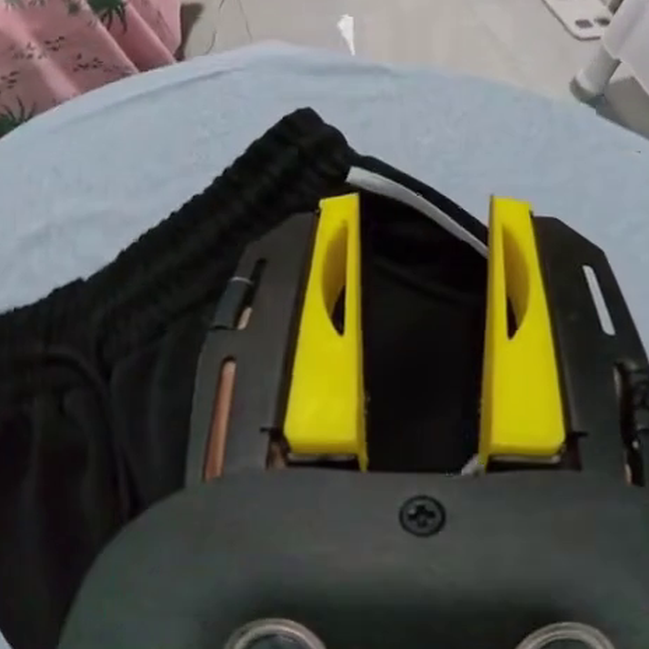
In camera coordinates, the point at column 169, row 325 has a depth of 235 millimeters.
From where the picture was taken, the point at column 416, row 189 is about 207 millimeters away.
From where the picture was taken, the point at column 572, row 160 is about 229 millimeters away.
